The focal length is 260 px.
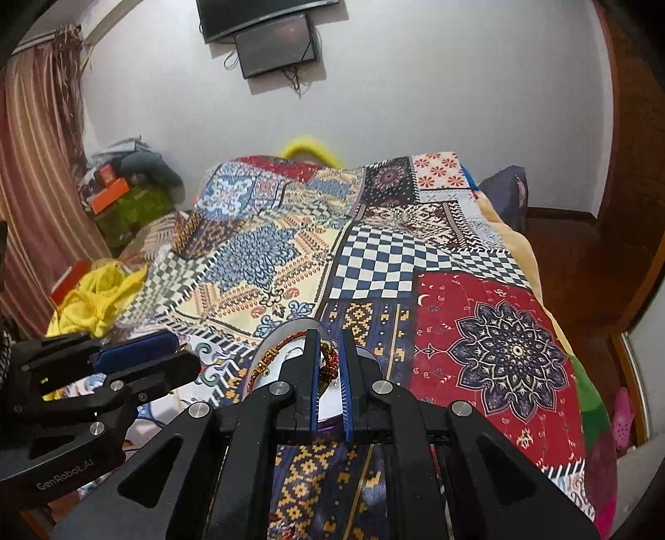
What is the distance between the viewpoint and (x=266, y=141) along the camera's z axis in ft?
4.213

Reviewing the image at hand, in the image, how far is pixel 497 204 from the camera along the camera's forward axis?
1024 mm

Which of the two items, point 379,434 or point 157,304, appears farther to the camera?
point 157,304

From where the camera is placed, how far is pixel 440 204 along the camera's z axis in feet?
1.650

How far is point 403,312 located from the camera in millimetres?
225

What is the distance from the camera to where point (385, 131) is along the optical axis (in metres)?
1.152

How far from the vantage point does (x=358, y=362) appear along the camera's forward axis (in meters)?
0.094

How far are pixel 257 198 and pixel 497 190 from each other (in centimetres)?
114.5

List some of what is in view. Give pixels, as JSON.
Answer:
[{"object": "red-and-gold bracelet", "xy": [271, 354]}]

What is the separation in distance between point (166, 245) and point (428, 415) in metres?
0.828

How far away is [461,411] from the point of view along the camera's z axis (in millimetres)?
63

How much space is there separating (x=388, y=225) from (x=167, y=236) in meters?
0.899

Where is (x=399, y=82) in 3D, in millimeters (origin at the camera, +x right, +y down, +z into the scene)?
(369, -945, 961)

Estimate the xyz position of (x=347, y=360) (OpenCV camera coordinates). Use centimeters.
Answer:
(0.9, 3.3, 9.6)

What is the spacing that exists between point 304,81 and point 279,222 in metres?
1.122

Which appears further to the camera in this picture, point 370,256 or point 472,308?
point 370,256

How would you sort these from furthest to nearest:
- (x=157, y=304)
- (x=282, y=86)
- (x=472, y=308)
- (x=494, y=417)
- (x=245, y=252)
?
(x=282, y=86) > (x=245, y=252) > (x=157, y=304) > (x=472, y=308) > (x=494, y=417)

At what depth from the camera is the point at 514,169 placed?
947mm
